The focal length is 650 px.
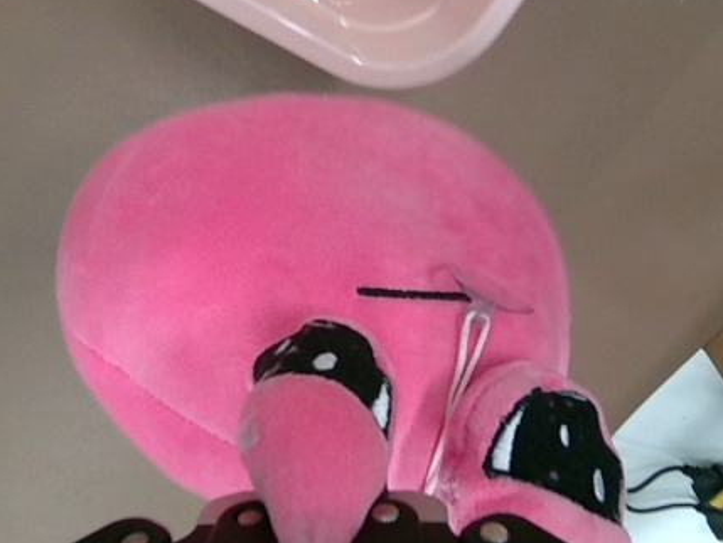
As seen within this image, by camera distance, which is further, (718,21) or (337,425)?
(718,21)

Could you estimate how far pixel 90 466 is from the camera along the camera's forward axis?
637 millimetres

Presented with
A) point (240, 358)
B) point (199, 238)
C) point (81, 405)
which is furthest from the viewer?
point (81, 405)

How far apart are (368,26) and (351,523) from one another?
0.896ft

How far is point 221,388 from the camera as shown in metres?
0.196

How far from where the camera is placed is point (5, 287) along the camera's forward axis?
512 mm

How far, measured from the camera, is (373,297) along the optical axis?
26.9 cm

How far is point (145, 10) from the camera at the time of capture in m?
0.403

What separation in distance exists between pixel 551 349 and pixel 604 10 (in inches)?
10.59

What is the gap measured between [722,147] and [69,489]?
2.193ft

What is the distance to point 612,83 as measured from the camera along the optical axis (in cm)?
46.7

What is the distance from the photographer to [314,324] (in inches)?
6.90

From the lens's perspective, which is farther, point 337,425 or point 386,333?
point 386,333

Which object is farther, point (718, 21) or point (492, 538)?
point (718, 21)

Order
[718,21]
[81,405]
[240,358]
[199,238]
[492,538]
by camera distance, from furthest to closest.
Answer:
[81,405], [718,21], [199,238], [240,358], [492,538]

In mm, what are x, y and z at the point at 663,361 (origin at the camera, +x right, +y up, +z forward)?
(300, -89, 645)

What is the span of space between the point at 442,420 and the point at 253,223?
107 mm

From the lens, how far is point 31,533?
2.248 feet

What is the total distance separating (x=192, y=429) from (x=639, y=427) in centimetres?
62.6

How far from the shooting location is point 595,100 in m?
0.474

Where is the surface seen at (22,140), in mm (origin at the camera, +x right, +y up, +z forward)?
(-232, 90, 445)

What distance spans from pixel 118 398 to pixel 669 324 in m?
0.545

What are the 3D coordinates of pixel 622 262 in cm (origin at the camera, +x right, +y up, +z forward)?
(22.9, 0.8, 56.5)
